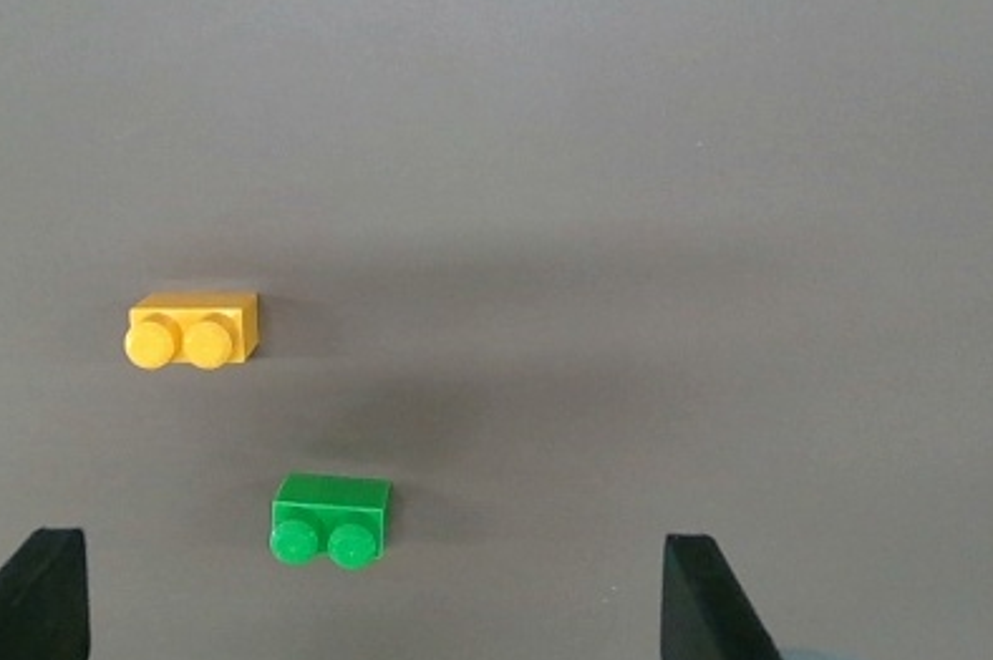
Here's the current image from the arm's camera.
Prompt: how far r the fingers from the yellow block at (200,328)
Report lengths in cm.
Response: ~37.3 cm

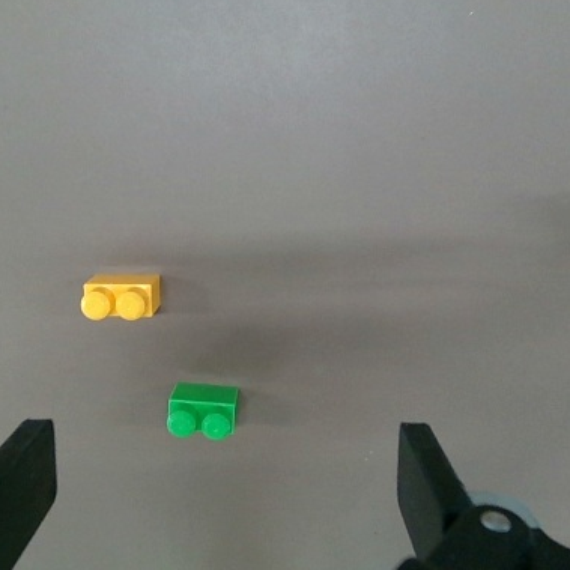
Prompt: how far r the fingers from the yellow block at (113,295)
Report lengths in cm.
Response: ~38.5 cm

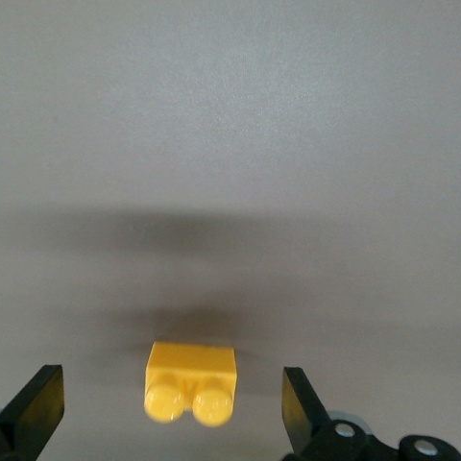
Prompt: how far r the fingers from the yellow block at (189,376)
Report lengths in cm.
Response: ~9.2 cm

